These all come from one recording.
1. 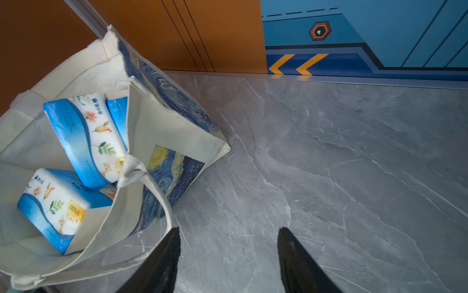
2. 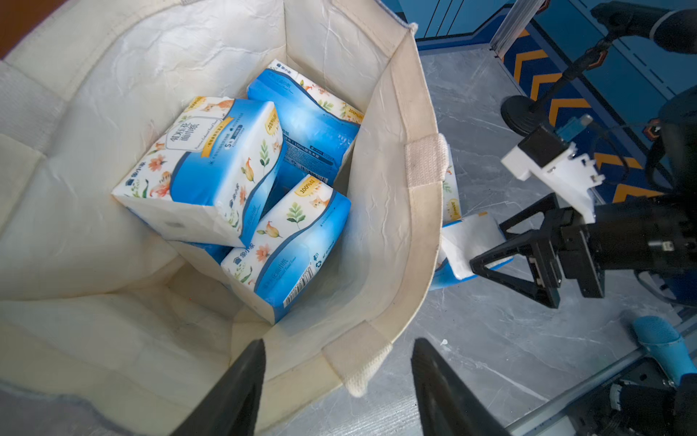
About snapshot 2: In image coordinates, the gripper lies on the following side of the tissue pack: right.
